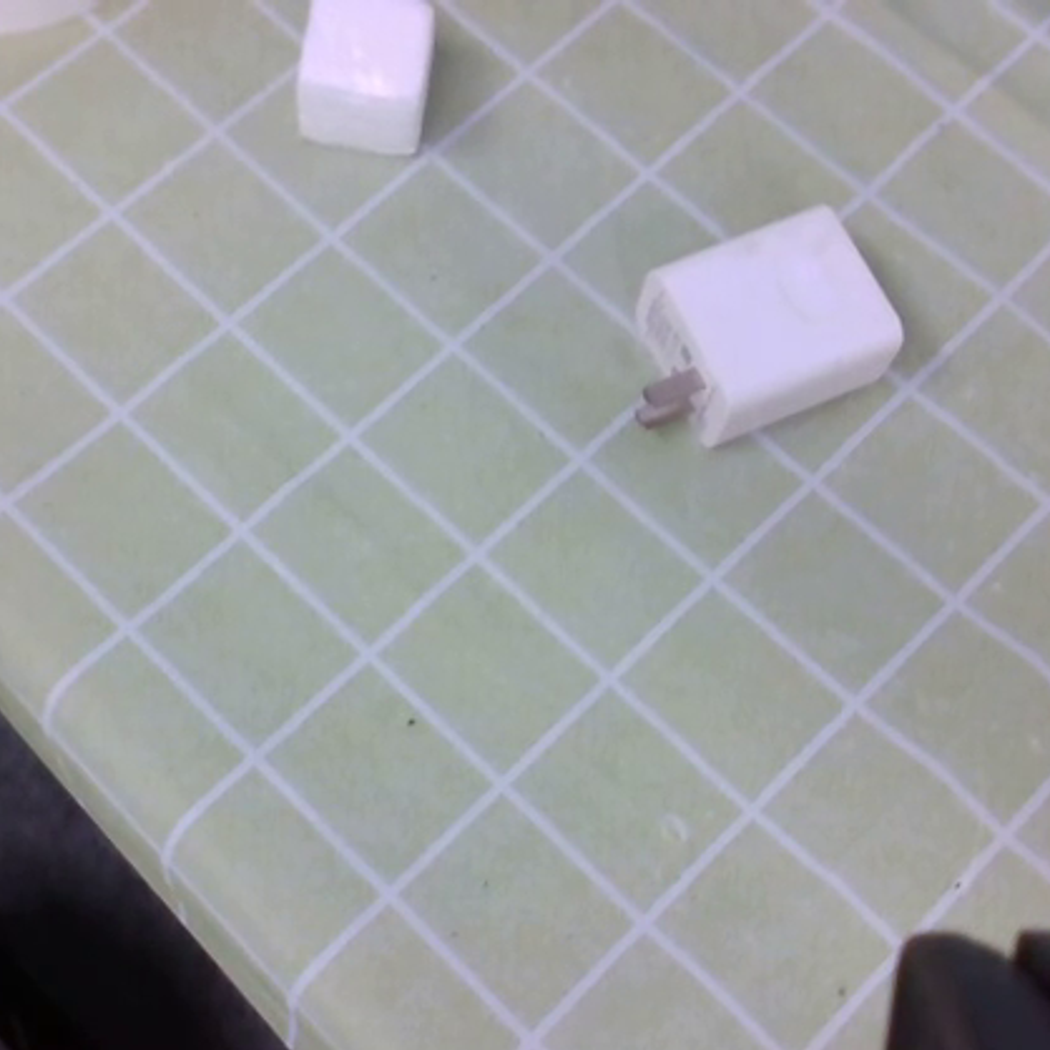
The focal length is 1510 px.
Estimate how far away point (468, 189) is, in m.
0.431
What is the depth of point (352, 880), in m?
0.367
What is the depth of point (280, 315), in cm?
41.8
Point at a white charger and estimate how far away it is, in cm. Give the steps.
Location: (764, 325)
Opposite edges: (719, 243), (786, 414)
Size in the image = √((786 − 719)² + (414 − 243)²) = 184 px
Real size ≈ 4.8 cm
Depth = focal length × real size ÷ size in the image = 1510 × 4.8 ÷ 184 = 39.4 cm
